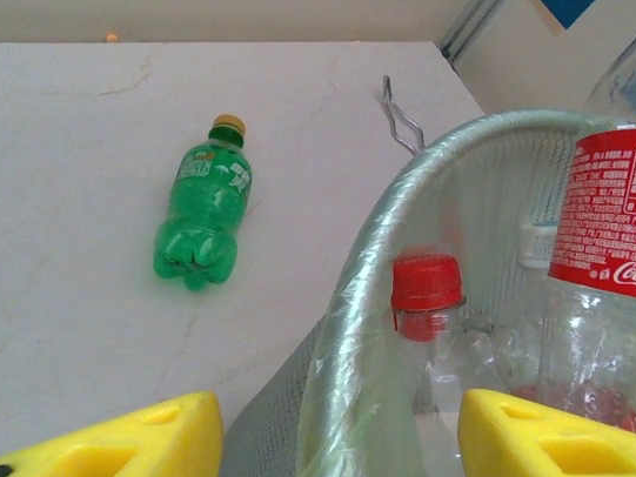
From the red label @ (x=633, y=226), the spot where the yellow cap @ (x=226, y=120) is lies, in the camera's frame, 176 mm to the left, 105 mm up and 291 mm forward.
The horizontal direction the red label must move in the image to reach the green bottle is left.
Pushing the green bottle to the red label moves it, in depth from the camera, closer
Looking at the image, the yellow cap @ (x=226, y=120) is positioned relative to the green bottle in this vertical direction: up.
